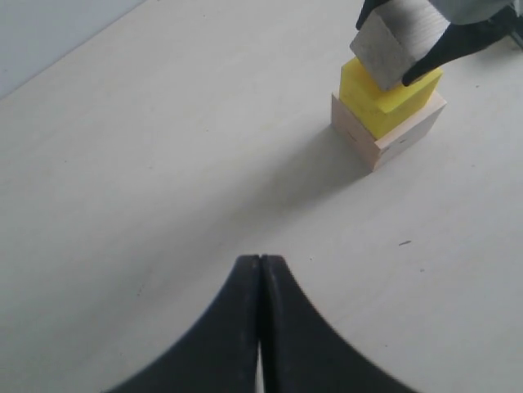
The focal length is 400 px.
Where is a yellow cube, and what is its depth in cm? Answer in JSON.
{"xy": [380, 110], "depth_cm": 34.2}
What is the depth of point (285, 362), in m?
0.07
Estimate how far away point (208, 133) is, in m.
0.52
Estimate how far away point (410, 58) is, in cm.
27.2
